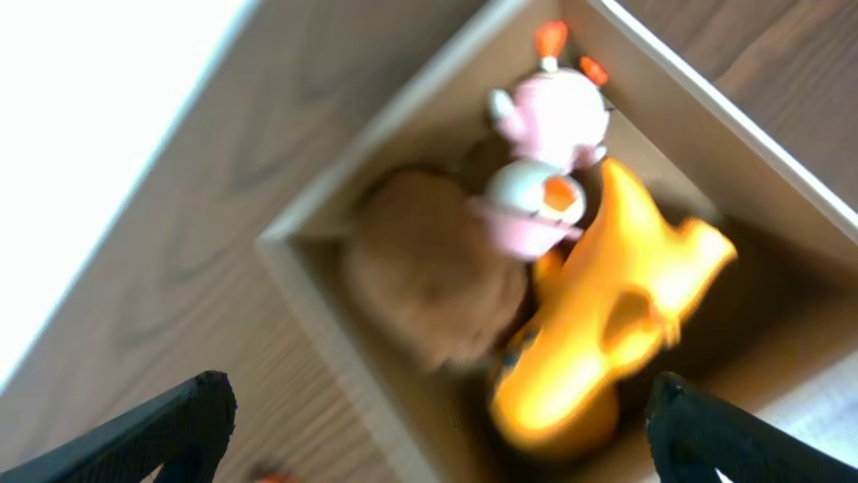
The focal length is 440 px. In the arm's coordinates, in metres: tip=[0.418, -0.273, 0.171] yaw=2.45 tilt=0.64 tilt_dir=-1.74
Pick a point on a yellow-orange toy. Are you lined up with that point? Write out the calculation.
Yellow-orange toy: at (621, 293)
Where the gripper would land if lowered straight down: (522, 330)
Gap right in the image ~ 0.046 m
Gap up in the image ~ 0.020 m
Image right, in the arm's axes = (cos(yaw), sin(yaw)) = (cos(2.45), sin(2.45)) = (-0.770, 0.638)
Image up, in the arm's axes = (-sin(yaw), cos(yaw)) = (-0.638, -0.770)
Move = gap right * image right + gap up * image up = 0.046 * (-0.770, 0.638) + 0.020 * (-0.638, -0.770) = (-0.048, 0.014) m
New position = tip + move = (0.418, -0.273) + (-0.048, 0.014) = (0.370, -0.259) m
Length of the move = sqrt((-0.048)**2 + 0.014**2) = 0.050 m
Lined up (within 0.02 m)? 0.050 >= 0.02, so no
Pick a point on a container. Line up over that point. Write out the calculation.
Container: at (770, 336)
Where the gripper would land if lowered straight down: (522, 330)
Gap right in the image ~ 0.115 m
Gap up in the image ~ -0.001 m
Image right, in the arm's axes = (cos(yaw), sin(yaw)) = (cos(2.45), sin(2.45)) = (-0.770, 0.638)
Image up, in the arm's axes = (-sin(yaw), cos(yaw)) = (-0.638, -0.770)
Move = gap right * image right + gap up * image up = 0.115 * (-0.770, 0.638) + (-0.001) * (-0.638, -0.770) = (-0.088, 0.074) m
New position = tip + move = (0.418, -0.273) + (-0.088, 0.074) = (0.330, -0.199) m
Length of the move = sqrt((-0.088)**2 + 0.074**2) = 0.115 m
Lined up before the move (within 0.02 m)? 0.115 >= 0.02, so no
